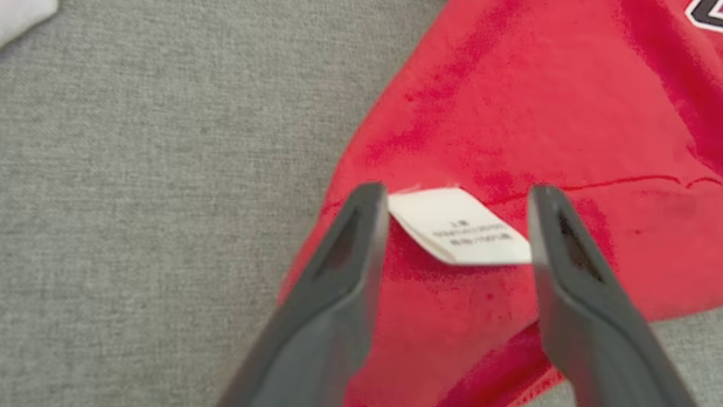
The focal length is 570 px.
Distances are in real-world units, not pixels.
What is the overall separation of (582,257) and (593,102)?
11.6 cm

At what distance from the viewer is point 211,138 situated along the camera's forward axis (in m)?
0.176

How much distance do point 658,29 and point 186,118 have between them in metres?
0.169

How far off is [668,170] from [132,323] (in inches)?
6.73

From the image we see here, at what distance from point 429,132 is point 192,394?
0.302ft

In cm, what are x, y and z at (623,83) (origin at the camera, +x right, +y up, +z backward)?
(9.4, 4.3, -19.2)

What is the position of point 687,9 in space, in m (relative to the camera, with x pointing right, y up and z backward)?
(0.133, 0.080, -0.214)

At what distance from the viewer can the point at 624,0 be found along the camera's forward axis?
200 mm

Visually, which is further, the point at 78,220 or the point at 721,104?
the point at 721,104

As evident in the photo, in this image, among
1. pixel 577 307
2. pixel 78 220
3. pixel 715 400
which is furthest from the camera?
pixel 715 400

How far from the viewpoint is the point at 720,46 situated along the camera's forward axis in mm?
210

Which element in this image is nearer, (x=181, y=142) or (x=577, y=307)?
(x=577, y=307)

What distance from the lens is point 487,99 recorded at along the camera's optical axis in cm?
17.4

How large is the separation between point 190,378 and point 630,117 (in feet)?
0.520

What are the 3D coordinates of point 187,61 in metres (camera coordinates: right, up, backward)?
(-0.054, 0.045, -0.185)

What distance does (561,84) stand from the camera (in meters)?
0.184

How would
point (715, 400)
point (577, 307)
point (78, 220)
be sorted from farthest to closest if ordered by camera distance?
point (715, 400) → point (78, 220) → point (577, 307)

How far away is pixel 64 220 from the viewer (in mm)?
157

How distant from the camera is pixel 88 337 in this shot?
5.81 inches

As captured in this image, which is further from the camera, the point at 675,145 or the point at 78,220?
the point at 675,145

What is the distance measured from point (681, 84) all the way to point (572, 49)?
50 millimetres

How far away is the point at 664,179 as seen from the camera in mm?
182

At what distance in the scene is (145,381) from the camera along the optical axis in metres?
0.147
